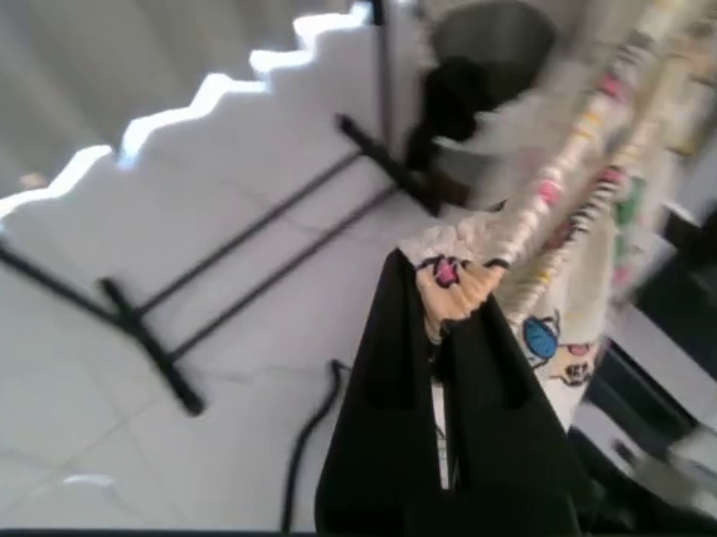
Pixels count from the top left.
Camera-to-spot at (269, 185) range (m)?
1.278
Give the 3D distance separating the spot at (235, 415) and the spot at (641, 501). Give it in m.
0.783
the depth at the spot at (318, 245) (m)?
1.195
For this image, determine the depth of the spot at (235, 415). Give it in m.
1.027
Please compute the straight-line distance between the spot at (450, 188) and the spot at (269, 185). Give it in m.
0.473
Can you estimate how far the spot at (0, 409) is from the spot at (318, 245) (m)?
0.767
Camera distance of the spot at (450, 188) (m)?
1.116
Camera distance of the spot at (0, 409) (m)?
1.062
